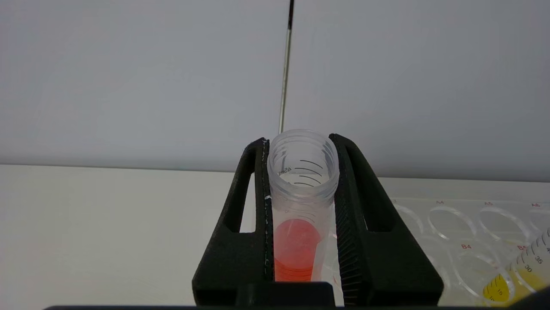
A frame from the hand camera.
The distance between the lens and the surface at (231, 116) is 0.281 metres.
The segment joining the surface at (231, 116) and the surface at (128, 103) has a length of 0.099 metres.
Along the camera's viewing axis, the surface at (128, 103) is 0.269 metres out.
